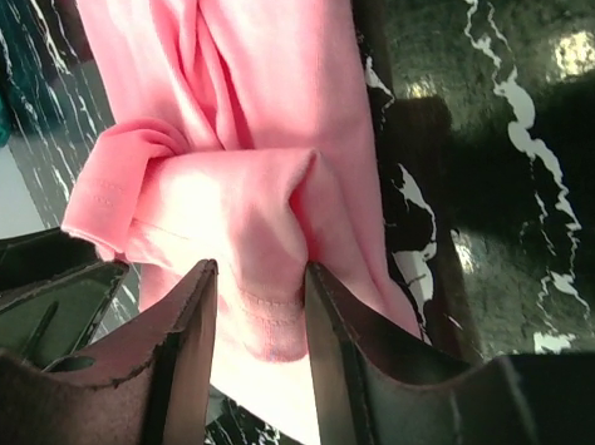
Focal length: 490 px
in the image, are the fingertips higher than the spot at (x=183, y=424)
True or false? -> true
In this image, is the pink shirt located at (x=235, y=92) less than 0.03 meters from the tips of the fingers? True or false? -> false
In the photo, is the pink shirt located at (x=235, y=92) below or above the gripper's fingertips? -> above
